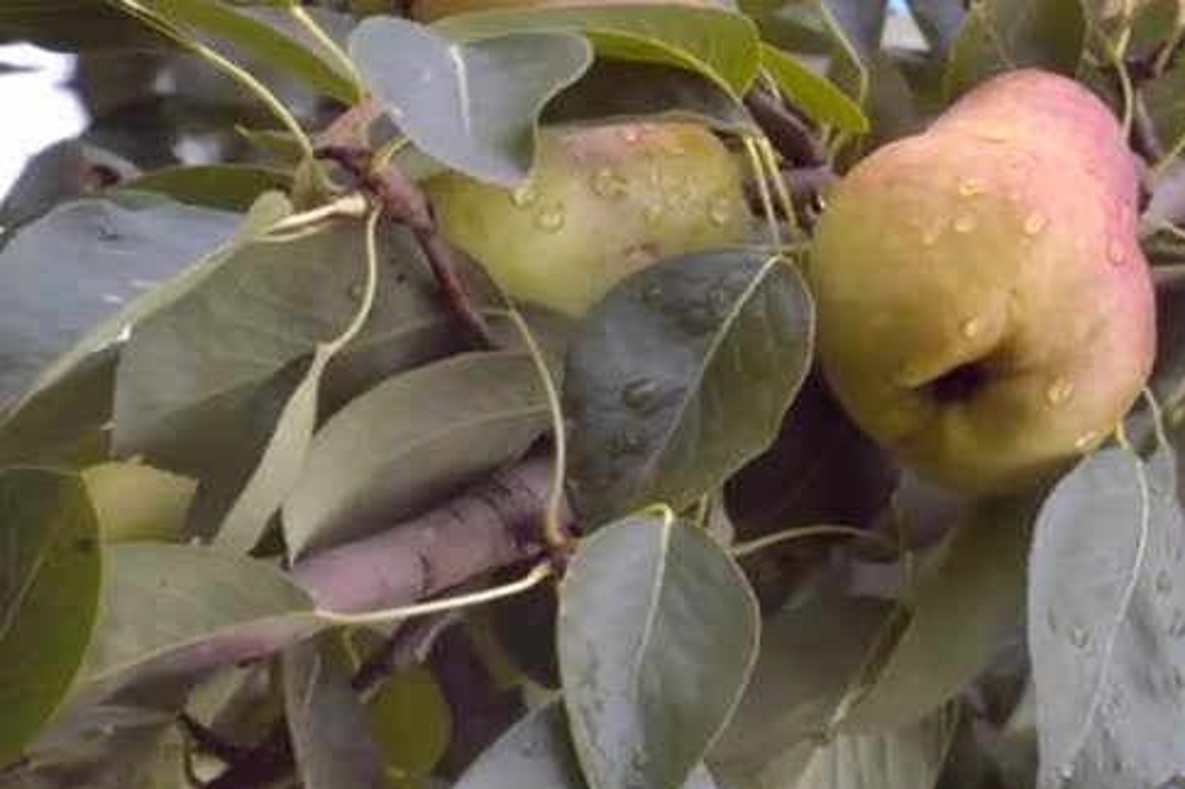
The camera's distance to the ripe pear near (990, 287) comes out to 0.702 m.
Looking through the camera, the green leaf near (1120, 636) is about 0.713 m away.
The breadth of the ripe pear near (990, 287) is about 0.066 m.
